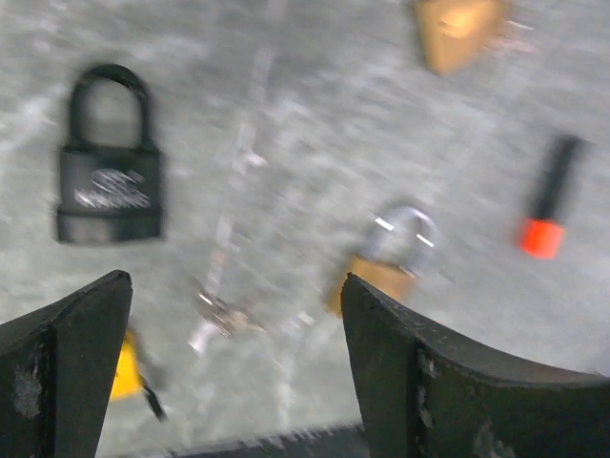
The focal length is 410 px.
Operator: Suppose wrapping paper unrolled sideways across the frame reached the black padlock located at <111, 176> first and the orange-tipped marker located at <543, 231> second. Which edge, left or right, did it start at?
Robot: left
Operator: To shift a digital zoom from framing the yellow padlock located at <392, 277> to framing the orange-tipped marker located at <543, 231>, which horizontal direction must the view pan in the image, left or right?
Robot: right
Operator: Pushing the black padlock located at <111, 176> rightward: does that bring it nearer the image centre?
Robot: yes
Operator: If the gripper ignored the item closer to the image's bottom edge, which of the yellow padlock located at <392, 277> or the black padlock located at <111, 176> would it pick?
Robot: the black padlock
